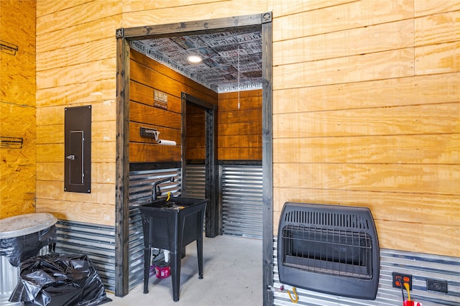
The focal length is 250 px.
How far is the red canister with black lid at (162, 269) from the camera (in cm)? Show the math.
Opposite edges: (162, 261), (162, 278)
Physical size: about 18.4 cm
Size in the image = 278 - 261 = 17 px
Depth = focal length * physical size / size in the image = 250 * 18.4 / 17 = 270.6 cm
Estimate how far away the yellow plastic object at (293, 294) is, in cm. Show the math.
Opposite edges: (290, 289), (297, 303)
Physical size: about 9.7 cm
Size in the image = sqrt((297 - 290)^2 + (303 - 289)^2) = 16 px
Depth = focal length * physical size / size in the image = 250 * 9.7 / 16 = 151.6 cm
